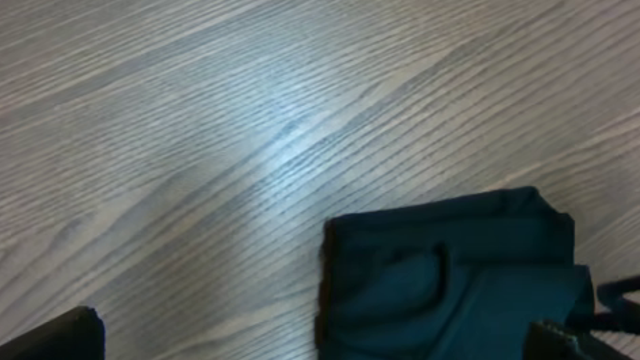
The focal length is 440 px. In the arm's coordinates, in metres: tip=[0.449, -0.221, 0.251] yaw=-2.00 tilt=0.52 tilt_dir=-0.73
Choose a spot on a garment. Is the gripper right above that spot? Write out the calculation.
Garment: pixel (448, 271)
Where the gripper would land: (258, 232)
Offset right in the picture ≈ 0.144 m
Offset up in the picture ≈ -0.029 m
Picture right, in the arm's axes = (cos(yaw), sin(yaw)) = (cos(-2.00), sin(-2.00)) = (-0.416, -0.909)
Picture up, in the arm's axes = (-sin(yaw), cos(yaw)) = (0.909, -0.416)
Move = offset right × picture right + offset up × picture up = 0.144 × (-0.416, -0.909) + (-0.029) × (0.909, -0.416) = (-0.086, -0.119) m
Goal = tip + move = (0.449, -0.221) + (-0.086, -0.119) = (0.363, -0.340) m
Distance to move = √((-0.086)² + (-0.119)²) = 0.147 m
Lined up (within 0.02 m)? 0.147 ≥ 0.02, so no
